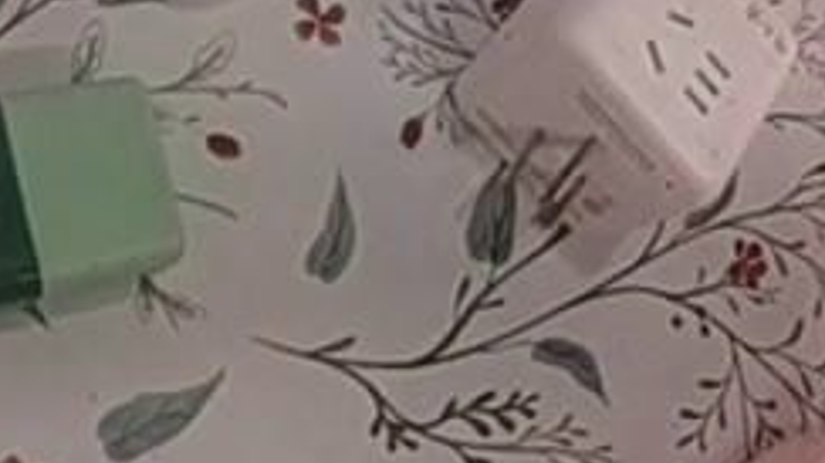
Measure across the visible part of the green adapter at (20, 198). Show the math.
Physical size ≈ 4.2 cm
Opposite edges: (1, 94), (41, 307)
Size in the image = sqrt((41 - 1)^2 + (307 - 94)^2) = 217 px
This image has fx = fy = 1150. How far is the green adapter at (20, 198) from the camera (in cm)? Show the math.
Depth = focal length * physical size / size in the image = 1150 * 4.2 / 217 = 22.3 cm
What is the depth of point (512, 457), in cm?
27.6
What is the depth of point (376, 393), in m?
0.27
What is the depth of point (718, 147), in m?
0.25
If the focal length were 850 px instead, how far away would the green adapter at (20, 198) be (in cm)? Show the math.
Depth = focal length * physical size / size in the image = 850 * 4.2 / 217 = 16.5 cm
